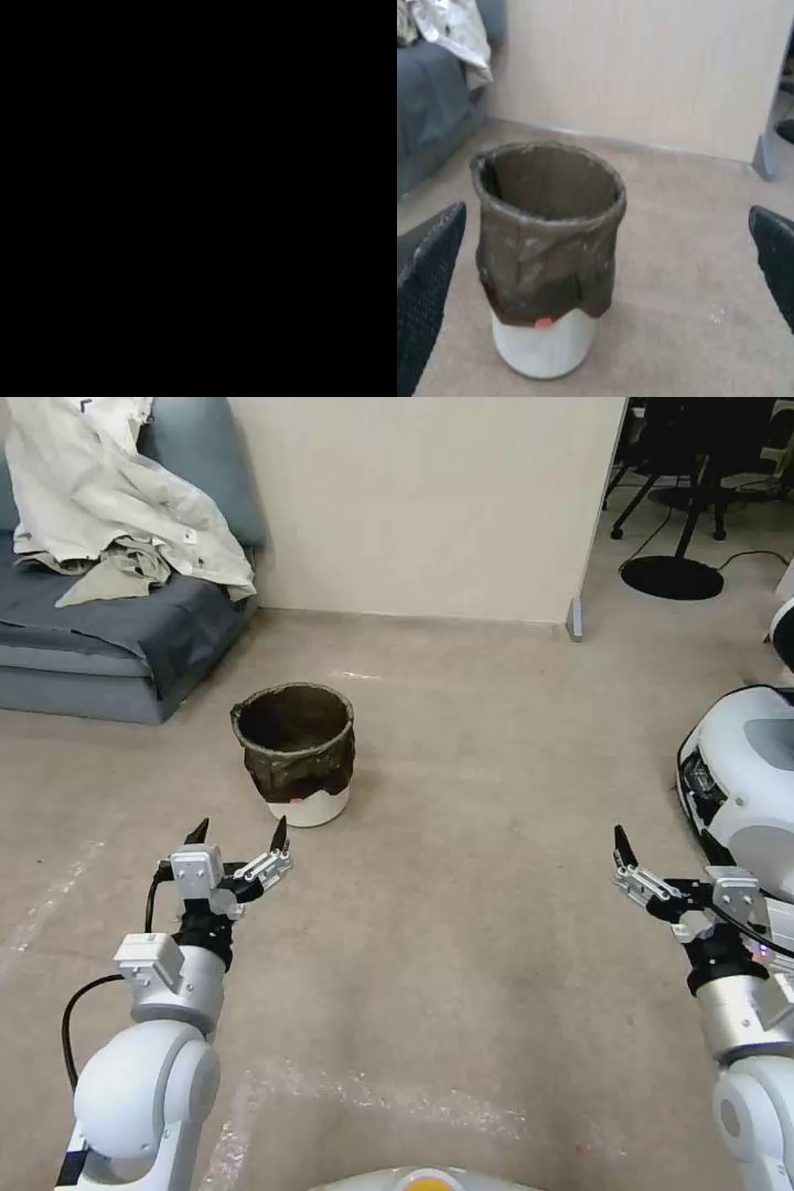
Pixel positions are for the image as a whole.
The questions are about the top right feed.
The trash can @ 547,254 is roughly 8.5 inches across.
